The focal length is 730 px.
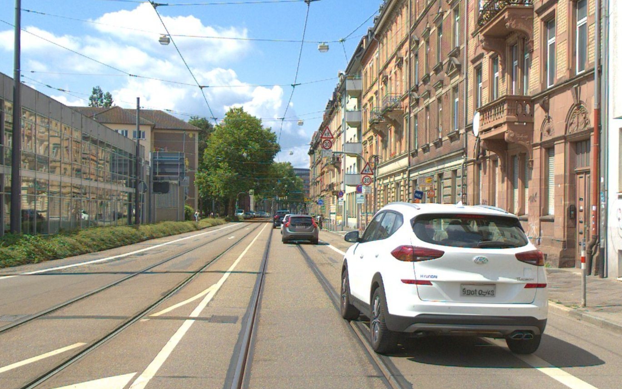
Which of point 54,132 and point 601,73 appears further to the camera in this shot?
point 54,132

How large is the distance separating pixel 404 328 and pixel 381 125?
4499 centimetres

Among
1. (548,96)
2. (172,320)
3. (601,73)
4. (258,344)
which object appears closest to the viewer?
(258,344)

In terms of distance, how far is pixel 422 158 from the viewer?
39307 millimetres

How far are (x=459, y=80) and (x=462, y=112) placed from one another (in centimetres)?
139

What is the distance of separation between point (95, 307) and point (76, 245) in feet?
52.7

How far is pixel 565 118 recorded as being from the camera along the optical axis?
65.2ft

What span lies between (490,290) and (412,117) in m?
35.8

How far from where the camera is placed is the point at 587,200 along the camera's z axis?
1916cm

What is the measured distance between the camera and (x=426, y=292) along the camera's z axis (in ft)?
23.5

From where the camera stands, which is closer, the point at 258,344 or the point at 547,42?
the point at 258,344

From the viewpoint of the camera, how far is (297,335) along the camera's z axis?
910cm

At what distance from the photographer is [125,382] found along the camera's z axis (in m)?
6.43

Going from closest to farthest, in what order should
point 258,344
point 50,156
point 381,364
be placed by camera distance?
point 381,364 < point 258,344 < point 50,156

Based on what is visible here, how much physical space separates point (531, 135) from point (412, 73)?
20839mm

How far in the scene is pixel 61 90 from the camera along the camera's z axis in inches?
1327

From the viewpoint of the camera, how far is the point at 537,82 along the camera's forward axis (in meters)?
22.1

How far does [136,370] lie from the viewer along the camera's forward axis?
704 centimetres

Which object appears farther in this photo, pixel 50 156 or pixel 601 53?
pixel 50 156

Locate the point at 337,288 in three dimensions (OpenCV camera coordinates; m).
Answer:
(0.54, 1.85, 15.15)

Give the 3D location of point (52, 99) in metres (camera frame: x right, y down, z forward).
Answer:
(-13.86, -4.86, 40.16)

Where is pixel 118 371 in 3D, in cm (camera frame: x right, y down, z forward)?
(-181, 158, 695)

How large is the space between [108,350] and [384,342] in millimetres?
2973
